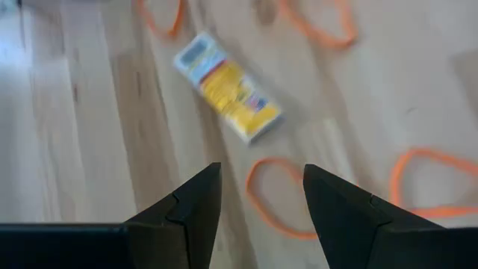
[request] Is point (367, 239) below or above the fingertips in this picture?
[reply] In the picture, point (367, 239) is below the fingertips.
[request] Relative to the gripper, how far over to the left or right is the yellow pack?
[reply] I'd say 0.8 inches to the left.
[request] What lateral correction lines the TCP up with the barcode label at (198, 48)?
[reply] 1.8 inches to the left or so.
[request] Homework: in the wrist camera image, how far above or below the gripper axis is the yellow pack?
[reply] Shift 1.1 inches up to line up.
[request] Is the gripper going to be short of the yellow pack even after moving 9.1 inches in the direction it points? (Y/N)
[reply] N
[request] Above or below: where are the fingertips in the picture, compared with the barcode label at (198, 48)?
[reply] In the picture, the fingertips are below the barcode label at (198, 48).
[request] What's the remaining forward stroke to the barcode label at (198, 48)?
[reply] Looks like 4.6 inches.
